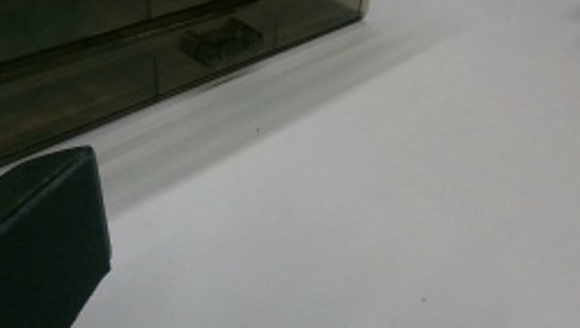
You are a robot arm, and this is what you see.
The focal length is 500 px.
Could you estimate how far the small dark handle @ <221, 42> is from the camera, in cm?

I'd say 22.7 centimetres.

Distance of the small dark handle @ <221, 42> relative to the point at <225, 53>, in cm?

Best guess: 0.5 centimetres.

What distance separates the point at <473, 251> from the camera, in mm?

Roughly 172 millimetres.

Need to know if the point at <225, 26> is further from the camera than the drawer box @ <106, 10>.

yes

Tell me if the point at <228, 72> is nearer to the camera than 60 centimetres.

yes

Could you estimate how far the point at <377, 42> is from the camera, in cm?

The point at <377, 42> sits about 29.2 centimetres away.

